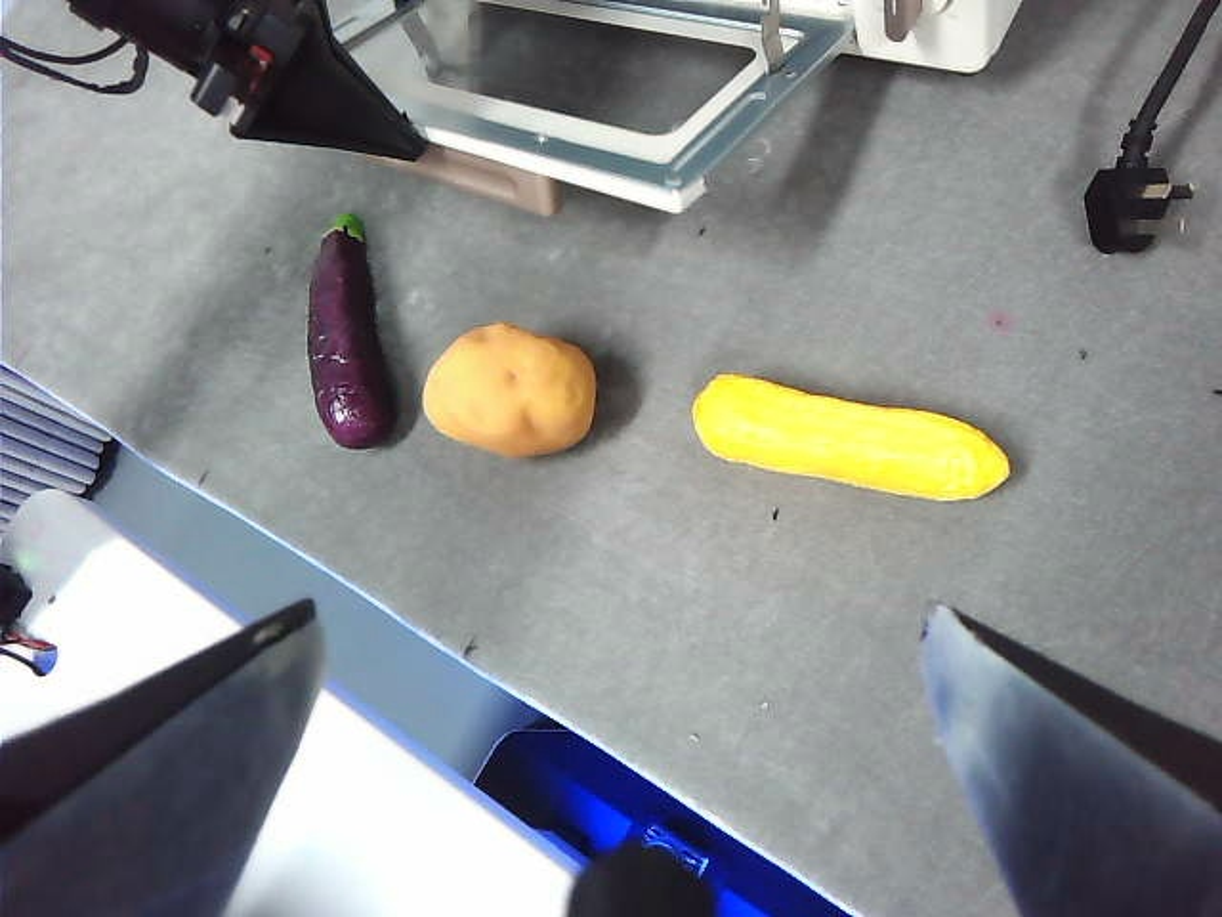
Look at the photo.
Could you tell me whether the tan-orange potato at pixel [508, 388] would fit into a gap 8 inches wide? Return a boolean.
true

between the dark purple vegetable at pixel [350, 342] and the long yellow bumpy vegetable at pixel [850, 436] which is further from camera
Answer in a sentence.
For the dark purple vegetable at pixel [350, 342] versus the long yellow bumpy vegetable at pixel [850, 436], the deeper object is the dark purple vegetable.

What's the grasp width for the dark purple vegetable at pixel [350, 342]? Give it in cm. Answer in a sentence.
The real width of the dark purple vegetable at pixel [350, 342] is roughly 3.8 centimetres.

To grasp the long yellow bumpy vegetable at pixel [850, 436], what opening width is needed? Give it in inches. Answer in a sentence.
The long yellow bumpy vegetable at pixel [850, 436] is approximately 1.3 inches in width.

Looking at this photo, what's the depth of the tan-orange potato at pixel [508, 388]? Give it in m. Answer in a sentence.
Relative to the camera, the tan-orange potato at pixel [508, 388] sits at a depth of 0.401 metres.

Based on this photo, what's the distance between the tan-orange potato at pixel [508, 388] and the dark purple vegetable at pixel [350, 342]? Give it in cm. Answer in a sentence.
The vector from the tan-orange potato at pixel [508, 388] to the dark purple vegetable at pixel [350, 342] has a length of 12.5 centimetres.

